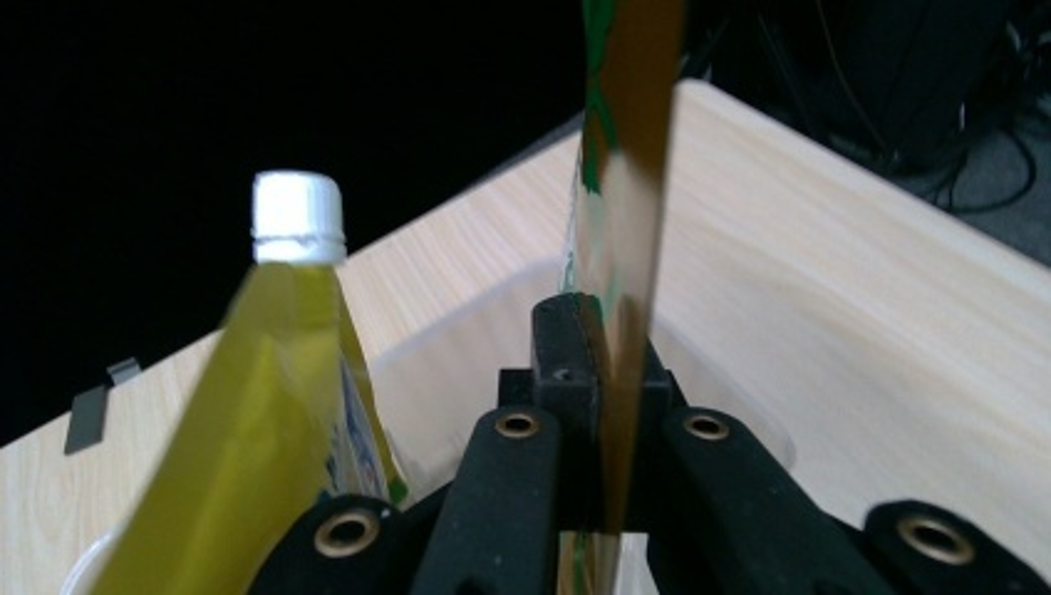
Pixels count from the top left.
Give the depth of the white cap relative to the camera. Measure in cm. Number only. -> 12
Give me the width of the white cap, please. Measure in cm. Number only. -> 2
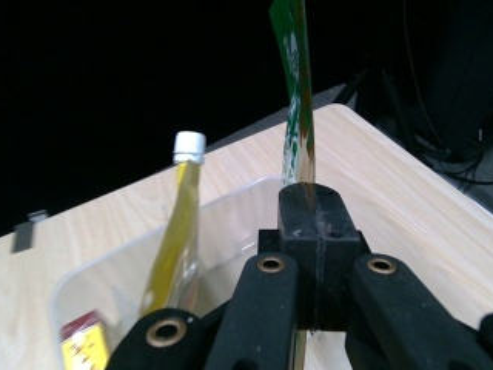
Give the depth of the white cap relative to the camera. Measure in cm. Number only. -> 23
